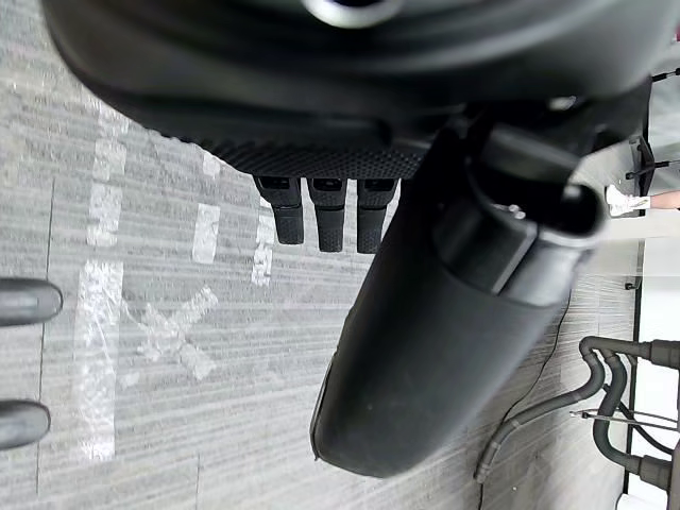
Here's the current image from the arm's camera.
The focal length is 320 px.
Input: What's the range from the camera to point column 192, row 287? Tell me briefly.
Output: I'd say 585 mm.
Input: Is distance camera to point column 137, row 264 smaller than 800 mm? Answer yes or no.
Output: yes
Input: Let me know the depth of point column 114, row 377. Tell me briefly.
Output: I'd say 510 mm.
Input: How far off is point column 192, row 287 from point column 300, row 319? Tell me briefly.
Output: About 238 mm.
